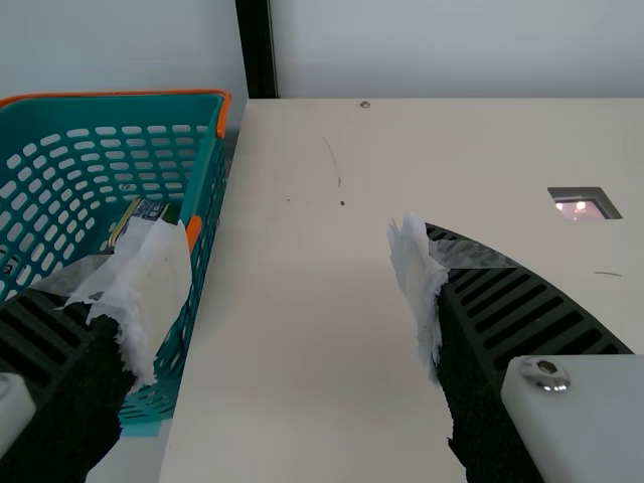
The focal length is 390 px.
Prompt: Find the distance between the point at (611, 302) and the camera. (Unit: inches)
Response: Around 14 in.

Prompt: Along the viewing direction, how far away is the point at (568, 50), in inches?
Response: I'd estimate 23 in.

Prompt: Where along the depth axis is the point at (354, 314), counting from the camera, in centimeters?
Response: The depth is 33 cm.

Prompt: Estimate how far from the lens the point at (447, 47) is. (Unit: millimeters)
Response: The camera is 574 mm from the point at (447, 47).

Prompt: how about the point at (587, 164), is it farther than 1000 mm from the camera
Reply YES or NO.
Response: NO.

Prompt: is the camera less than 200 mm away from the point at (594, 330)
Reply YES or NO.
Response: YES.

